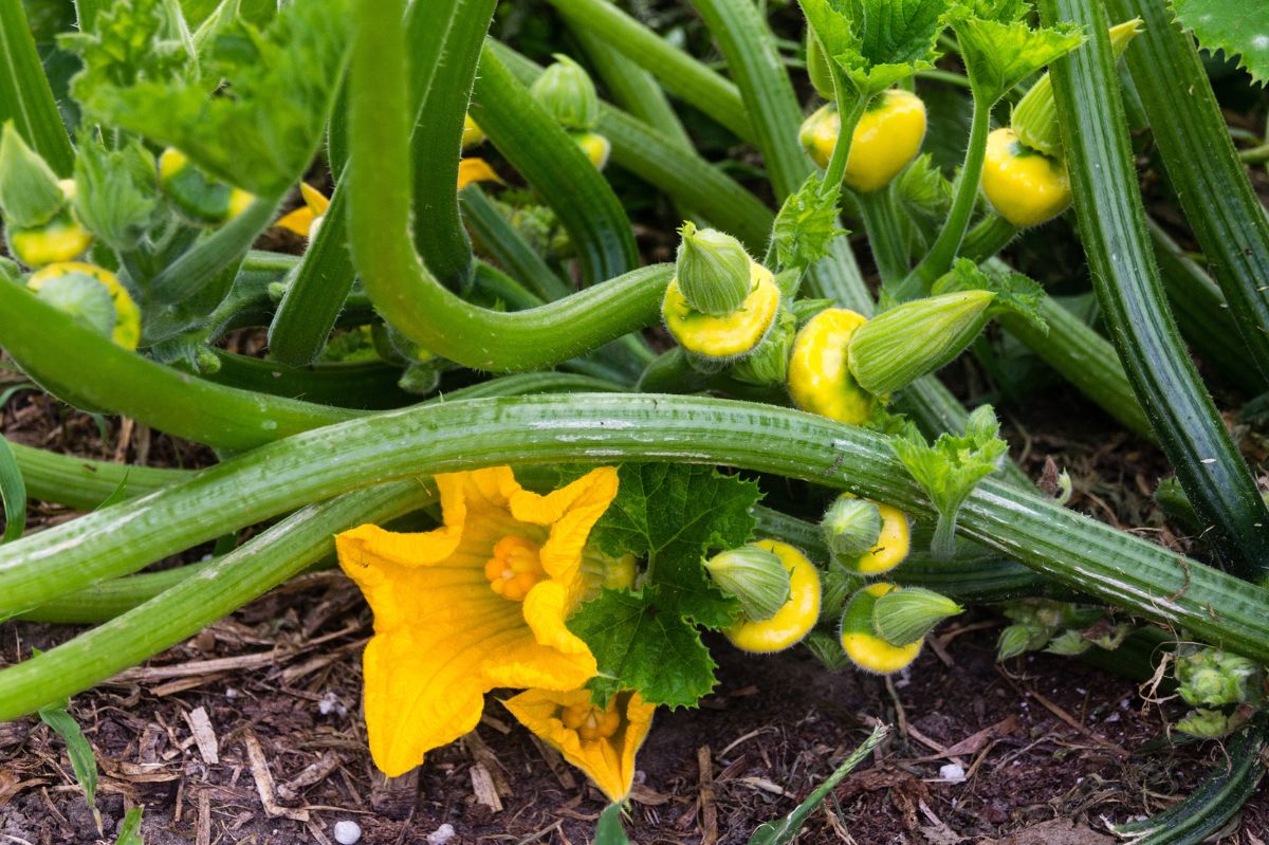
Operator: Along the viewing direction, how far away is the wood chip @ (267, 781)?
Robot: approximately 0.694 meters
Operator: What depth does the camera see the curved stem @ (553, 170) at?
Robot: approximately 0.766 meters
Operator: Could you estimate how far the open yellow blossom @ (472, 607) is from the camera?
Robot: approximately 0.675 meters
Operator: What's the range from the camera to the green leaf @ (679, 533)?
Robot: approximately 0.674 meters
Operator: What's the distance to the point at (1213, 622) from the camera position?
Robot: approximately 0.648 meters
